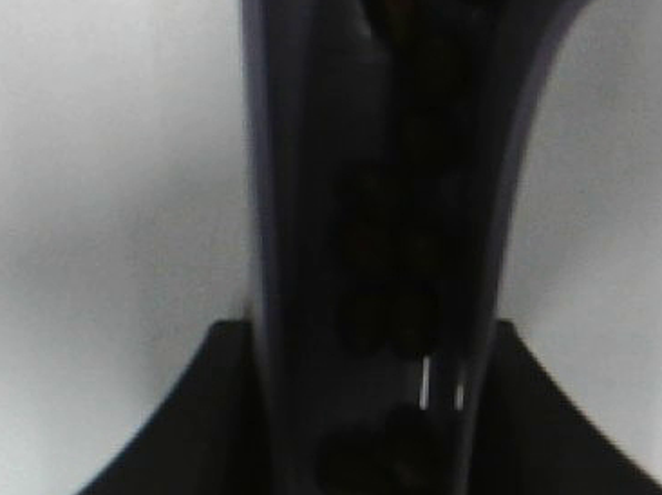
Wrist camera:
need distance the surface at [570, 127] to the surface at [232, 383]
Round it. about 2 inches
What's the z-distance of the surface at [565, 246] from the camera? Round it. about 5 inches
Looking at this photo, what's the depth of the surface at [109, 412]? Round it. about 6 inches
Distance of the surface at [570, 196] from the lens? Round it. about 5 inches
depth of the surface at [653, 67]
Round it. about 5 inches
